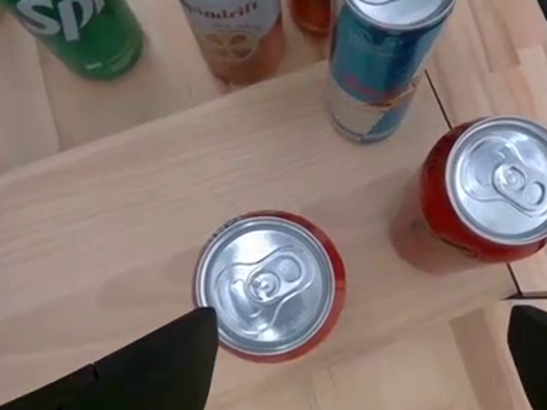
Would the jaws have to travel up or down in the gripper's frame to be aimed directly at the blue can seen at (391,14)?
up
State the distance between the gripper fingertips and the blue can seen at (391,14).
13.6 centimeters
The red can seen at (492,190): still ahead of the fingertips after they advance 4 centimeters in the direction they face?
yes
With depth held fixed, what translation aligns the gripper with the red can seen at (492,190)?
5.7 centimeters right and 0.9 centimeters up
